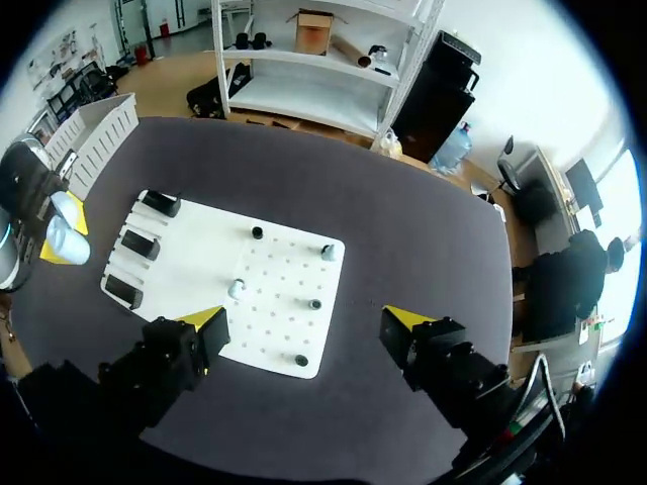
(1) Is the distance from the camera to point column 290, row 298 smaller than the distance from the camera to point column 381, row 195? Write 1 for yes and 0 for no.
Solution: 1
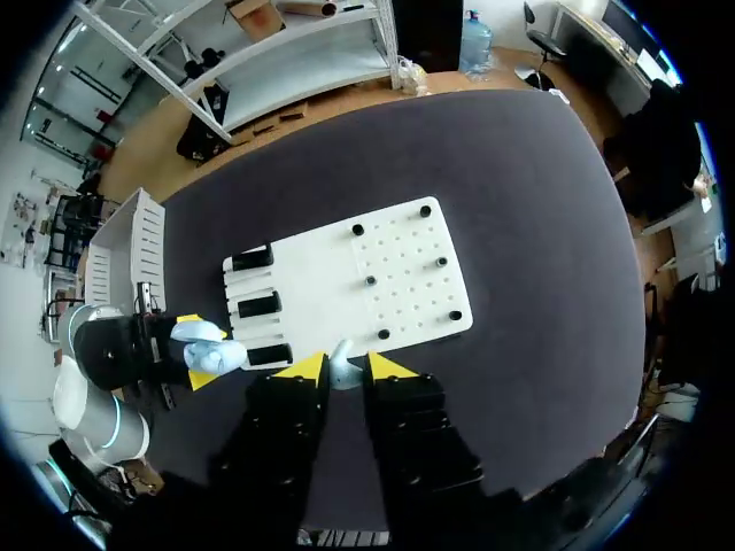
(2) Is the distance from the camera to point column 268, row 249 smaller than the distance from the camera to point column 319, row 188? Write 1 for yes and 0 for no.
Solution: 1
